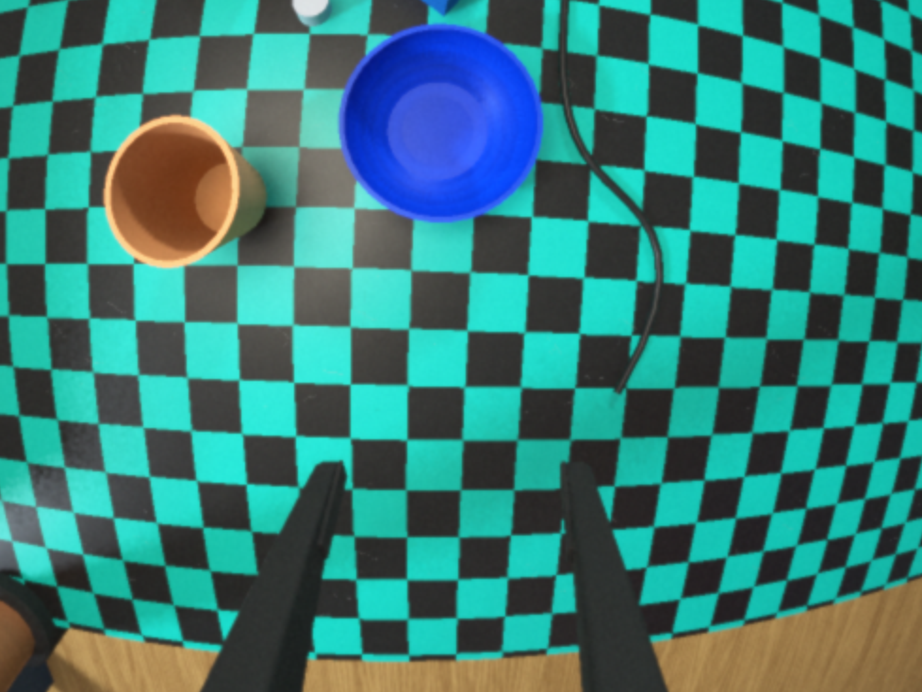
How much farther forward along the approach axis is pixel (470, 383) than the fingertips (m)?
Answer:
0.227 m
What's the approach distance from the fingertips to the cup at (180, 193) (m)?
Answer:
0.229 m
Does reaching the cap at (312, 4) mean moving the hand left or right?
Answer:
left
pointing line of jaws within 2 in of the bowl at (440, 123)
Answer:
yes
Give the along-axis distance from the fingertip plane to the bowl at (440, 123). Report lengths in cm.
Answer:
28.7 cm
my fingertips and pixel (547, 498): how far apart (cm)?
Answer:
32.3 cm
